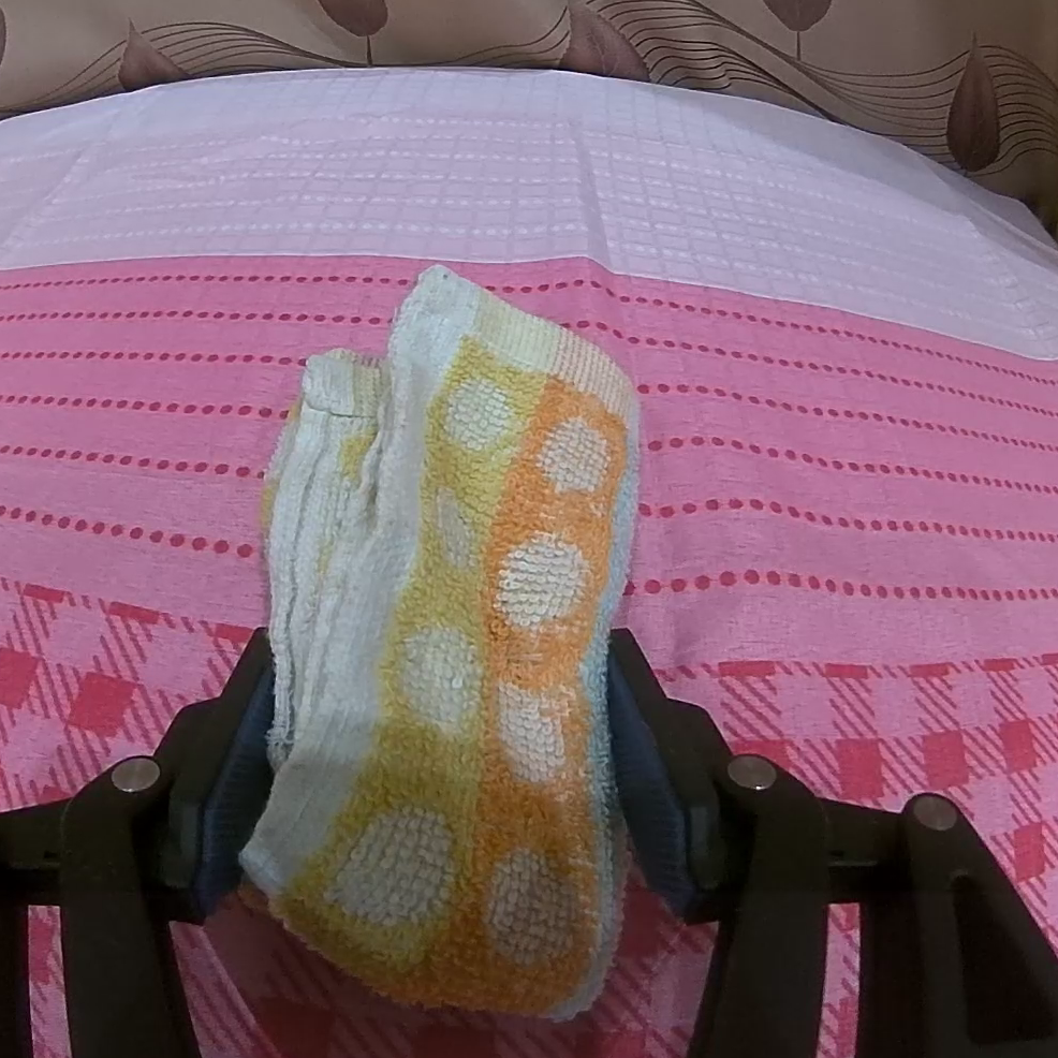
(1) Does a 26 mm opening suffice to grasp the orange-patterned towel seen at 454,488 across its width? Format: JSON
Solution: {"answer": false}
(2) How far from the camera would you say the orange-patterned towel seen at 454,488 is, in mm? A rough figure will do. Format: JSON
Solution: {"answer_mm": 103}
